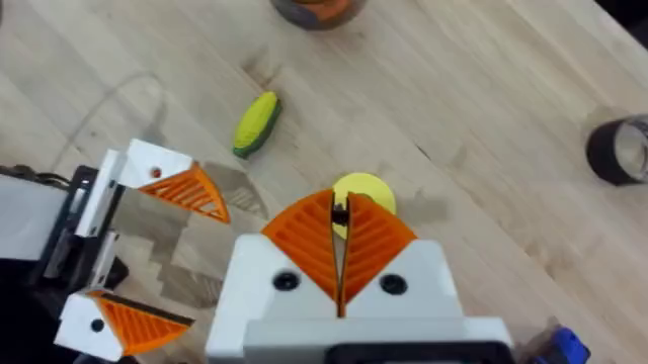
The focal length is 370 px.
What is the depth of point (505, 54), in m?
0.49
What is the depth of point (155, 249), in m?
0.47
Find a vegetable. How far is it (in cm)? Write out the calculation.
Position in the image: (256, 123)
Edges: (239, 157), (272, 91)
Apparent size = √((272 - 239)² + (157 - 91)²) = 74 px
Actual size ≈ 9.2 cm
Distance = focal length × actual size / apparent size = 370 × 9.2 / 74 = 46.0 cm
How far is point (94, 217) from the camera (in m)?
0.29
